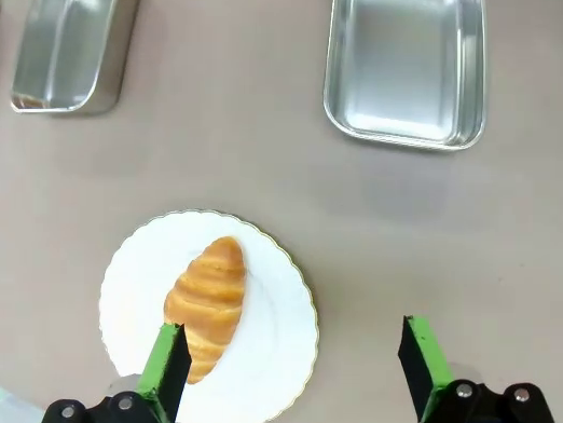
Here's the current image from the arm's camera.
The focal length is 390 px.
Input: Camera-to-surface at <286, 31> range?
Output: 14 in
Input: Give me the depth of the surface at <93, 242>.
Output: 15 in
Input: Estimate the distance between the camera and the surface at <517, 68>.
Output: 12 in
